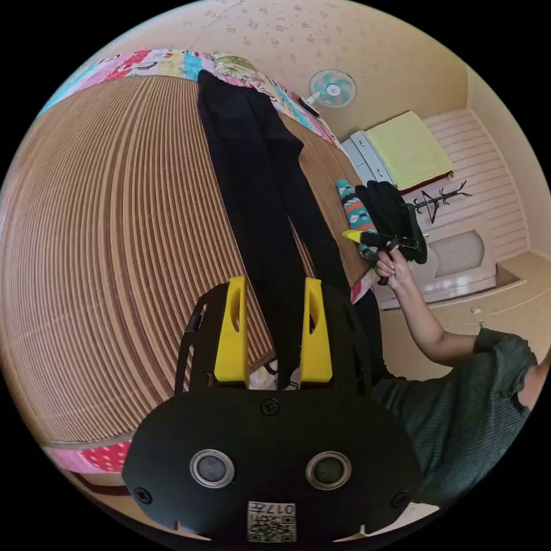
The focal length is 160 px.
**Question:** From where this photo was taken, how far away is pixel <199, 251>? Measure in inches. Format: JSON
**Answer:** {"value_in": 9.0}

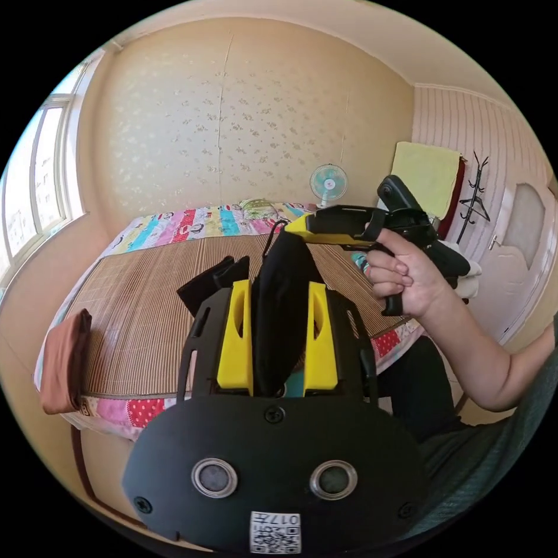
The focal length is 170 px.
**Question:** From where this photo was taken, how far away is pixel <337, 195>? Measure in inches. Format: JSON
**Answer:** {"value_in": 67.8}

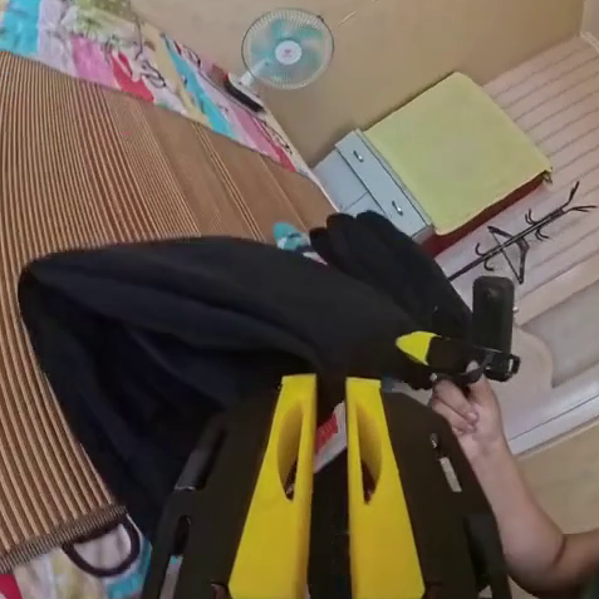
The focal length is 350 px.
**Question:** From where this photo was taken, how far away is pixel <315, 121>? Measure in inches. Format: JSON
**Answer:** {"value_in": 99.0}

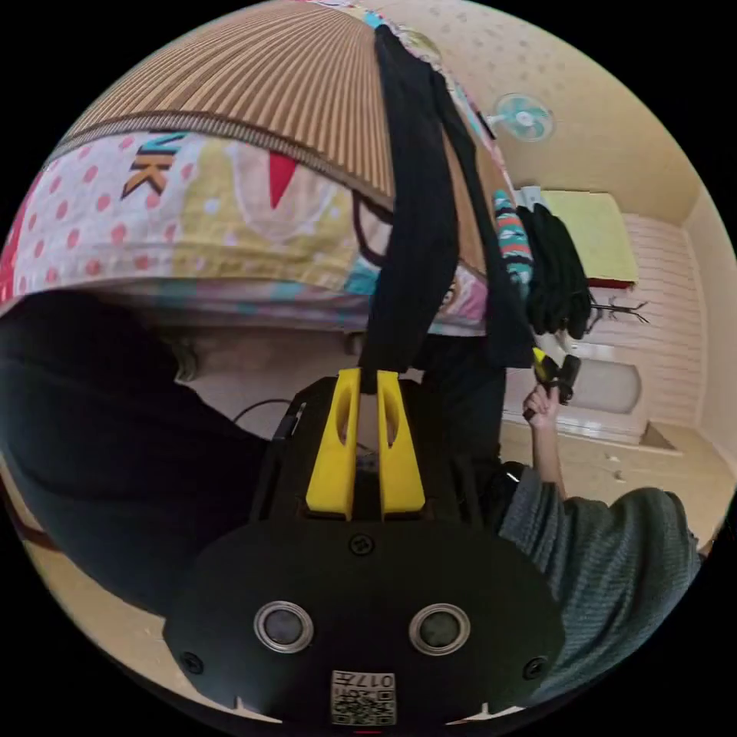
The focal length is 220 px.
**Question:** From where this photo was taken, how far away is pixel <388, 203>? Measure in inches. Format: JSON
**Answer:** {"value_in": 6.6}

